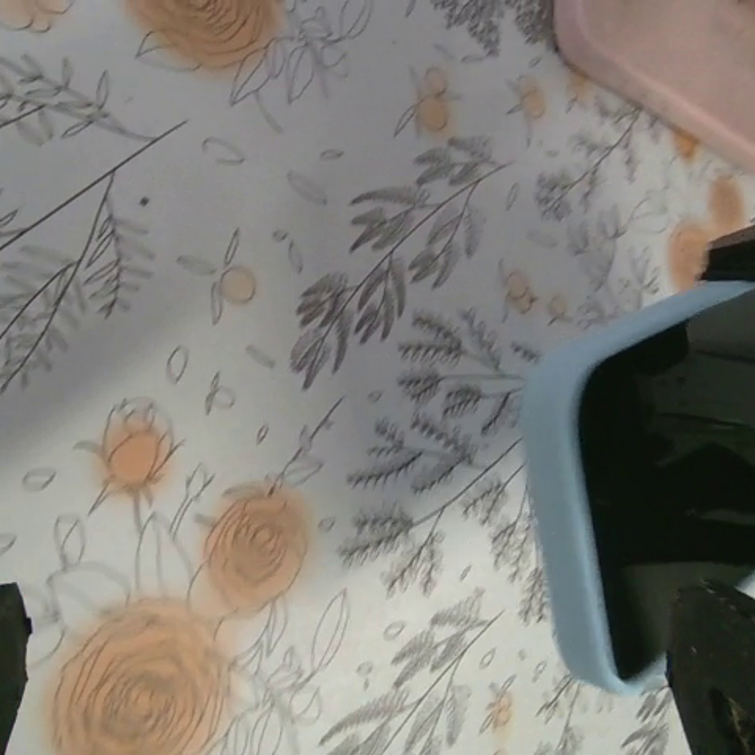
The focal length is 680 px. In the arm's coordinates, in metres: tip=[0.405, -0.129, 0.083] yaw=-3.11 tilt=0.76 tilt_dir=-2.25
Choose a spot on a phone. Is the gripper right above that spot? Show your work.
Phone: at (702, 416)
Where the gripper would land: (178, 557)
Error right in the picture ≈ 0.099 m
Error up in the picture ≈ 0.031 m
Picture right, in the arm's axes = (cos(yaw), sin(yaw)) = (cos(-3.11), sin(-3.11)) = (-1.000, -0.032)
Picture up, in the arm's axes = (-sin(yaw), cos(yaw)) = (0.032, -1.000)
Move = error right × picture right + error up × picture up = 0.099 × (-1.000, -0.032) + 0.031 × (0.032, -1.000) = (-0.098, -0.034) m
Goal = tip + move = (0.405, -0.129) + (-0.098, -0.034) = (0.307, -0.163) m
Distance to move = √((-0.098)² + (-0.034)²) = 0.104 m
Lined up (within 0.02 m)? 0.104 ≥ 0.02, so no
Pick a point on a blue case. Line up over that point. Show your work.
Blue case: at (552, 394)
Where the gripper would land: (178, 557)
Error right in the picture ≈ 0.050 m
Error up in the picture ≈ 0.034 m
Picture right, in the arm's axes = (cos(yaw), sin(yaw)) = (cos(-3.11), sin(-3.11)) = (-1.000, -0.032)
Picture up, in the arm's axes = (-sin(yaw), cos(yaw)) = (0.032, -1.000)
Move = error right × picture right + error up × picture up = 0.050 × (-1.000, -0.032) + 0.034 × (0.032, -1.000) = (-0.049, -0.036) m
Goal = tip + move = (0.405, -0.129) + (-0.049, -0.036) = (0.356, -0.165) m
Distance to move = √((-0.049)² + (-0.036)²) = 0.061 m
Already lined up (within 0.02 m)? 0.061 ≥ 0.02, so no
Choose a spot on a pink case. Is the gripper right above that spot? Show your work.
Pink case: at (692, 55)
Where the gripper would land: (178, 557)
Error right in the picture ≈ 0.219 m
Error up in the picture ≈ 0.189 m
Picture right, in the arm's axes = (cos(yaw), sin(yaw)) = (cos(-3.11), sin(-3.11)) = (-1.000, -0.032)
Picture up, in the arm's axes = (-sin(yaw), cos(yaw)) = (0.032, -1.000)
Move = error right × picture right + error up × picture up = 0.219 × (-1.000, -0.032) + 0.189 × (0.032, -1.000) = (-0.213, -0.196) m
Goal = tip + move = (0.405, -0.129) + (-0.213, -0.196) = (0.192, -0.325) m
Distance to move = √((-0.213)² + (-0.196)²) = 0.289 m
Lined up (within 0.02 m)? 0.289 ≥ 0.02, so no
